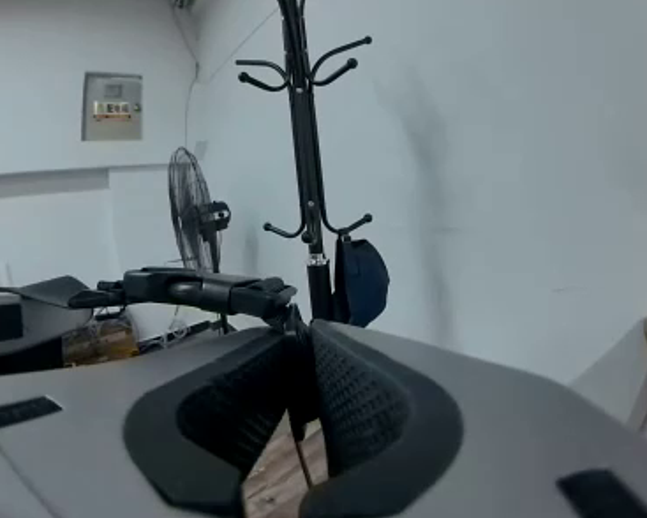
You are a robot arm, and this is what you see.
Prompt: For the dark blue bag located at 364,273 and the surface at 274,161, whose distance to the camera is larger?
Response: surface at 274,161

Prompt: The surface at 397,268 vs the surface at 441,103, which is nearer the lens?
Response: surface at 441,103

Prompt: Taking depth into account, what's the distance between the surface at 73,74 and the dark blue bag located at 364,273, in centimeters?
Response: 260.4

Prompt: Is the surface at 134,148 farther from the camera than the surface at 429,302? (yes/no)
Response: Yes.

Prompt: Along the viewing direction, how far away is the surface at 73,74, in centimeters?
Response: 125.3

